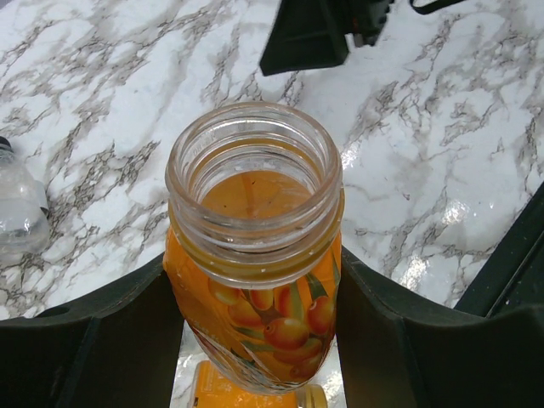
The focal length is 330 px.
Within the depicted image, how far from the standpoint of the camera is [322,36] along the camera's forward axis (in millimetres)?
232

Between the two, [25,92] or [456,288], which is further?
[25,92]

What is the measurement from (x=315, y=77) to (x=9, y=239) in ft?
1.291

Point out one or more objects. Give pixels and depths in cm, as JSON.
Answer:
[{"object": "orange juice bottle", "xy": [256, 280], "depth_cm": 8.0}]

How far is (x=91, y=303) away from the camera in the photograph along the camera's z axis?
0.266ft

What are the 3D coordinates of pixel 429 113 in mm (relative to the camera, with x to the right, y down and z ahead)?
(192, -117, 408)

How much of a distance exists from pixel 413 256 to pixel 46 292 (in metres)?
0.403

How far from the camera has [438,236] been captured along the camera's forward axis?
367 mm

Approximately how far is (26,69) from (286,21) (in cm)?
39.5

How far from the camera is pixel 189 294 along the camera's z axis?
0.096 metres

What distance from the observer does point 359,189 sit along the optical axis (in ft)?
1.259

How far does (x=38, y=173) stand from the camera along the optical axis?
39.7cm

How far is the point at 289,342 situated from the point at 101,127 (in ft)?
1.356

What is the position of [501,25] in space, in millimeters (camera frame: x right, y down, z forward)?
(304, -244, 440)

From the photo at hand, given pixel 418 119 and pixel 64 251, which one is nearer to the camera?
pixel 64 251

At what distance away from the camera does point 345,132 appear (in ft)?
1.323

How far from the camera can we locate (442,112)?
1.338 feet

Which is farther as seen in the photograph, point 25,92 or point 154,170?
point 25,92
